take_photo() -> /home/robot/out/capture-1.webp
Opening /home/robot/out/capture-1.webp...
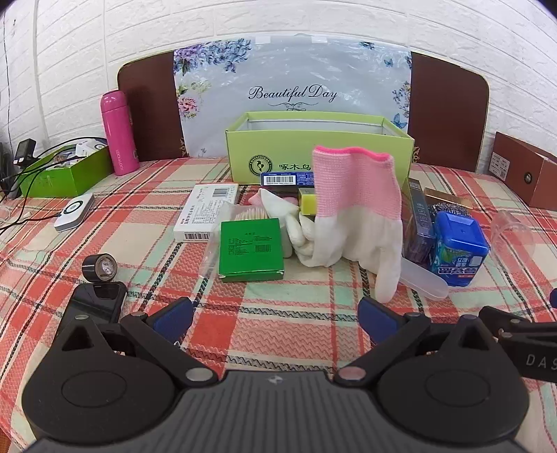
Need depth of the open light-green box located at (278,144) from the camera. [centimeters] about 35.4 cm
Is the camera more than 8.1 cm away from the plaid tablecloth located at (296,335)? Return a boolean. true
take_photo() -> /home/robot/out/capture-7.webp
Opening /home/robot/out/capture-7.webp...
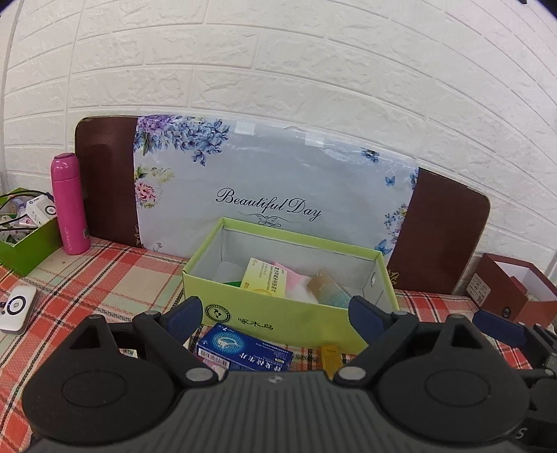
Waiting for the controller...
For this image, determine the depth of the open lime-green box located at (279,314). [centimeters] about 30.4 cm
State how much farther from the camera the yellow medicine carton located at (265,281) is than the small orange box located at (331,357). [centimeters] about 8.6 cm
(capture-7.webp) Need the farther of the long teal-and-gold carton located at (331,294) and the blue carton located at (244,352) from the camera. the long teal-and-gold carton
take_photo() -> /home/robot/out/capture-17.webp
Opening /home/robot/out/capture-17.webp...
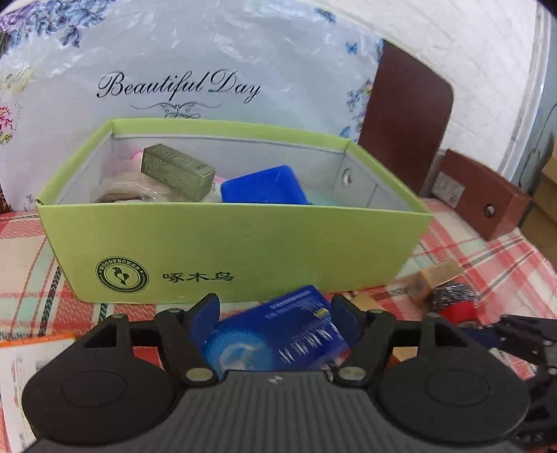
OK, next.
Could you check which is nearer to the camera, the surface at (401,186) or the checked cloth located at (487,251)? the surface at (401,186)
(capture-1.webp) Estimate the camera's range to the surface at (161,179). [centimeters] about 44.3 cm
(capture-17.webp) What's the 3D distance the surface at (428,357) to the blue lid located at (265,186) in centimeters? about 14.4 cm
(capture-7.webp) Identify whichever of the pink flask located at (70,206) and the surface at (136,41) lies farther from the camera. the pink flask located at (70,206)
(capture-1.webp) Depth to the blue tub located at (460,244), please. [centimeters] about 19.6 cm
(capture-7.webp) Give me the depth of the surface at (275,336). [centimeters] about 32.9 cm
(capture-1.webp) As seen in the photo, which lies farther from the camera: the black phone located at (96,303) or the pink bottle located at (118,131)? the pink bottle
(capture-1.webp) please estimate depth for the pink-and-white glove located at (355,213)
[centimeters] about 20.8 cm
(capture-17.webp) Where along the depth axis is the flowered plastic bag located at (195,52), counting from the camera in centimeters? about 20.0 cm
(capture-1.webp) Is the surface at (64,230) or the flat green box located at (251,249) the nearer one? the flat green box located at (251,249)
